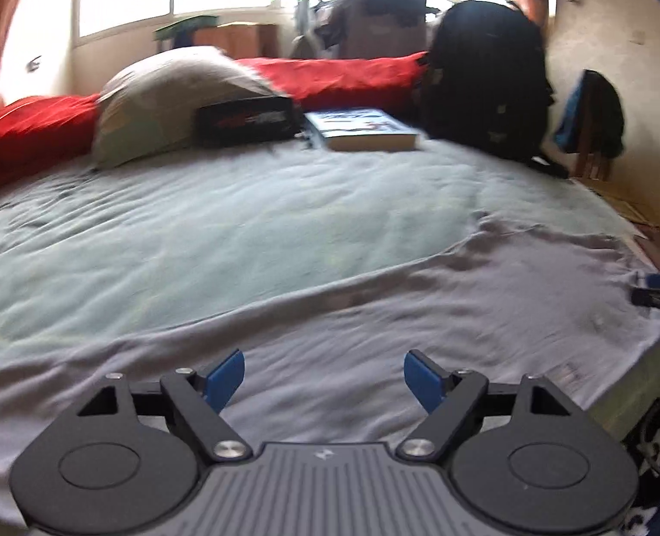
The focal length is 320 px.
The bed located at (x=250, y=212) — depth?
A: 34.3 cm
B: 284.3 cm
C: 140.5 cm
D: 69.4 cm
A

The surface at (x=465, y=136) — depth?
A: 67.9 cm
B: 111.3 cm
A

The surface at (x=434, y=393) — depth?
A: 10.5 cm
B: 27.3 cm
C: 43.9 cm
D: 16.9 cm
A

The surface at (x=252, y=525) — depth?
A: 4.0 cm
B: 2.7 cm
A

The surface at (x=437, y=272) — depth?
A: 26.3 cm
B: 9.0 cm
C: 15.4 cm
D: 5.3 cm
A

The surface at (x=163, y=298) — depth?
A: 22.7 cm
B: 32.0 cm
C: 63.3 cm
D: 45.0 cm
A

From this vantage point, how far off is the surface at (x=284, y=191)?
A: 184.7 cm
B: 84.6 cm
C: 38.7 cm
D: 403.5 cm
C

